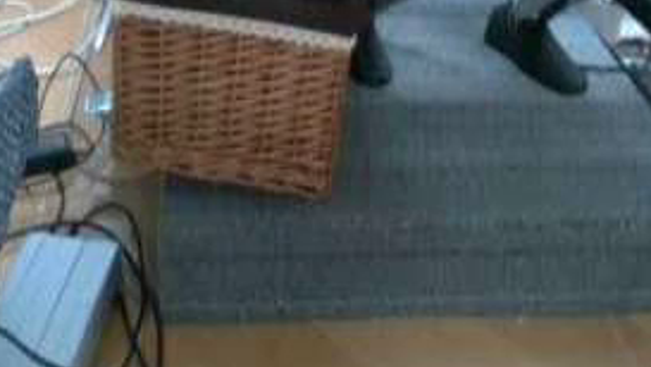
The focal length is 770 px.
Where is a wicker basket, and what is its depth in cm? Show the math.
Location: (227, 96)
Opposite edges: (114, 82), (342, 118)
Apparent size = √((342 - 114)² + (118 - 82)²) = 231 px
True size ≈ 29.3 cm
Distance from the camera = focal length × true size / apparent size = 770 × 29.3 / 231 = 97.7 cm
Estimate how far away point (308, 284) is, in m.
1.021
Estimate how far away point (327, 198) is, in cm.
104.1
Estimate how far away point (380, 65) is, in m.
1.278
